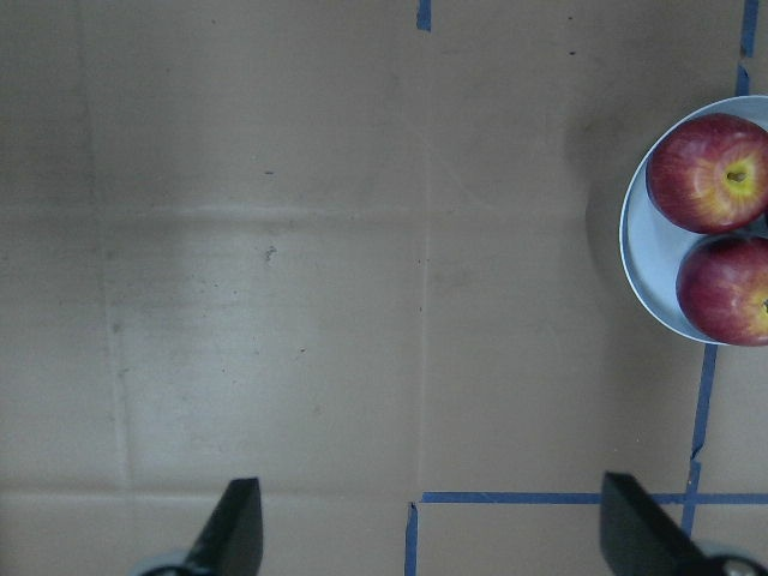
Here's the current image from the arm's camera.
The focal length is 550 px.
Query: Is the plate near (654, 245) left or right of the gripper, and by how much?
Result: Right by 7.4 in.
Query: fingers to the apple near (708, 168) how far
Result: ~11.7 in.
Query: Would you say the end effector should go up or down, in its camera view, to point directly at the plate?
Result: Up.
